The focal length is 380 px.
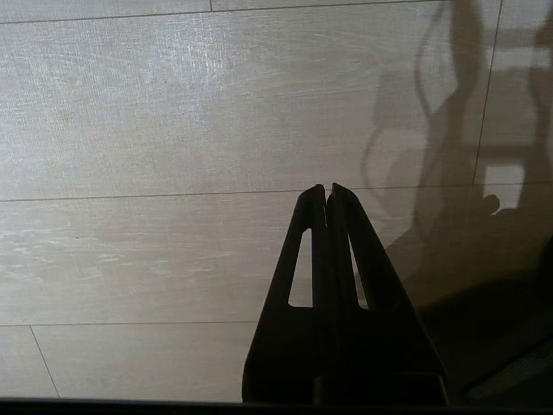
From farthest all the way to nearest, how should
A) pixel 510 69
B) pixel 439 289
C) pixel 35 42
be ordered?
pixel 439 289
pixel 35 42
pixel 510 69

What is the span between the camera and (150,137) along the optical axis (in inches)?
17.32

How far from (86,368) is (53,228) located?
0.248 m

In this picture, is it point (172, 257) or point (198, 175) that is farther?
point (172, 257)

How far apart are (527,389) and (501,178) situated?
0.801 feet

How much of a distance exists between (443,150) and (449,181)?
0.040 meters

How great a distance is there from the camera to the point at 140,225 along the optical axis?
486 mm

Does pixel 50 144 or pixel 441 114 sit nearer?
pixel 441 114

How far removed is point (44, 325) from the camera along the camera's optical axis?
1.869 feet

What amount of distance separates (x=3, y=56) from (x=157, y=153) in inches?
7.33

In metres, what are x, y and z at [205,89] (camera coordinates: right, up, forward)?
(-0.076, 0.129, 0.414)

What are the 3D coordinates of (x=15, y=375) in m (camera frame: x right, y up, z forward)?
(-0.422, -0.273, 0.623)

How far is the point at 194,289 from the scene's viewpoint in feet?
1.702

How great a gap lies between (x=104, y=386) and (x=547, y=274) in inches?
26.36

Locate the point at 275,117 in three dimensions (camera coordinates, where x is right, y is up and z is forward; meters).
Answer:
(0.000, 0.100, 0.420)

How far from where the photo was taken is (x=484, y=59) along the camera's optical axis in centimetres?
38.0

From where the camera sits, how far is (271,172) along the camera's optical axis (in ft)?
1.461

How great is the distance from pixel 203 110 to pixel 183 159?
6.3cm

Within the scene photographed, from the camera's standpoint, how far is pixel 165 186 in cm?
46.2

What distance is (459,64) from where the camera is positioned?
1.259 feet

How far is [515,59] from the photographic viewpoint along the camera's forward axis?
377 millimetres

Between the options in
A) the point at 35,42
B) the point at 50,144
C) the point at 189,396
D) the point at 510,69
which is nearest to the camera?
the point at 510,69

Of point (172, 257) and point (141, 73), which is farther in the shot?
point (172, 257)
